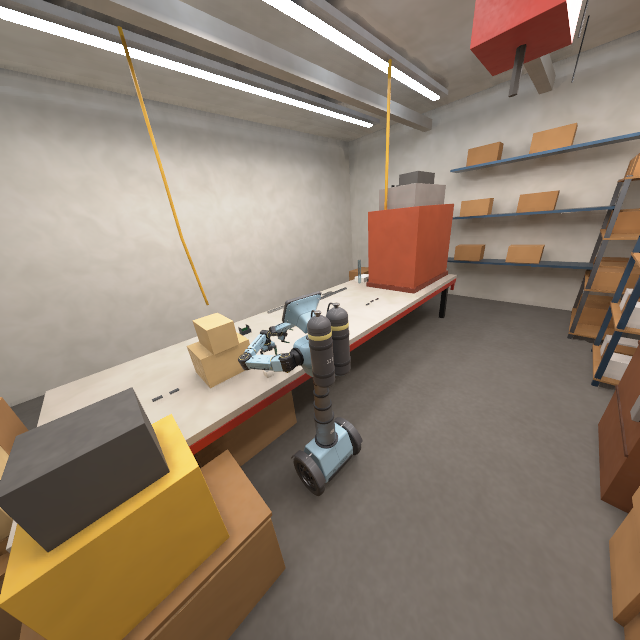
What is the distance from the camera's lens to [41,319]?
3353 mm

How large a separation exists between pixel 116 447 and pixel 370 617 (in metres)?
1.631

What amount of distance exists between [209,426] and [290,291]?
16.450 ft

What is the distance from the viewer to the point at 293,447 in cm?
231.8

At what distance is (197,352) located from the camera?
193.8 centimetres

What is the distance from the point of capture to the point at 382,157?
6070 mm

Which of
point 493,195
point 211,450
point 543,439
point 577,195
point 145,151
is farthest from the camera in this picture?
point 493,195

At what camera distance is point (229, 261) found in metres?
5.028

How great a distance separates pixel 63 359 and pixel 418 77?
271.60 inches

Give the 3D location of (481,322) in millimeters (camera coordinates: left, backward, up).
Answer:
(-3050, -4403, -47)

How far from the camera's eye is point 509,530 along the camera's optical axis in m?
1.582

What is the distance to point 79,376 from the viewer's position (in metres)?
3.771

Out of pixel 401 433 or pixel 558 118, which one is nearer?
pixel 401 433

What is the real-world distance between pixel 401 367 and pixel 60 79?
5881mm

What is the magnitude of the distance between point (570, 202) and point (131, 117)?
23.994ft

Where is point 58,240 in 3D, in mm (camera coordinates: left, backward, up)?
(3699, -3298, 1125)

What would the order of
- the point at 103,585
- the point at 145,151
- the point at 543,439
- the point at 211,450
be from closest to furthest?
1. the point at 103,585
2. the point at 211,450
3. the point at 543,439
4. the point at 145,151

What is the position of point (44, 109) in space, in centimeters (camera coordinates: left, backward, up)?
(351.5, -297.5, 268.6)

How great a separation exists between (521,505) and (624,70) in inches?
232.04

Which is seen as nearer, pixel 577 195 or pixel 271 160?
pixel 577 195

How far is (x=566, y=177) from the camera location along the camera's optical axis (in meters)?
4.008

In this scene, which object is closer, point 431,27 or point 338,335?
point 338,335

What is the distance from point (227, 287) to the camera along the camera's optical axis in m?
5.124
